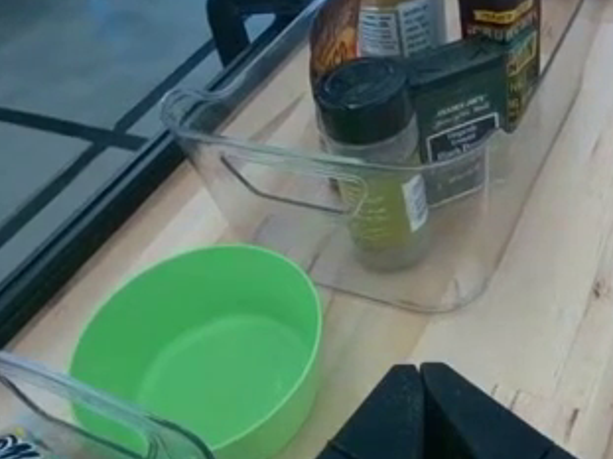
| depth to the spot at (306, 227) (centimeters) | 38 |
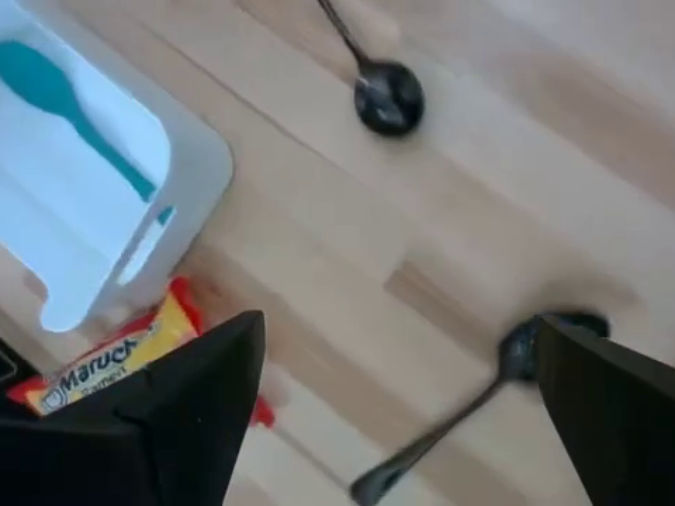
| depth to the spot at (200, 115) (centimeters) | 31 |
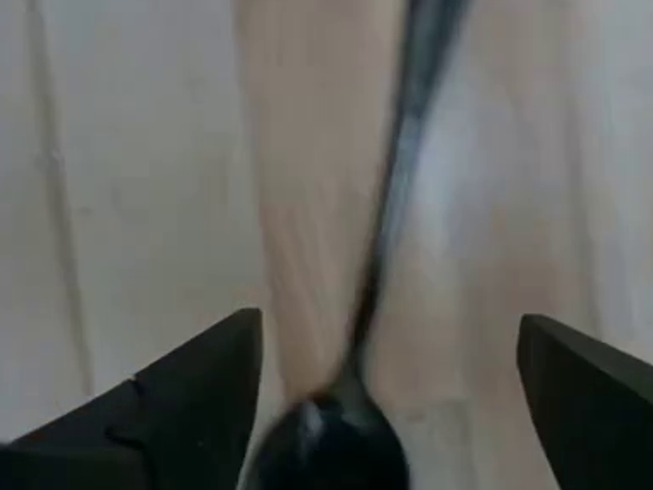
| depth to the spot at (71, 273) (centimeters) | 13 |
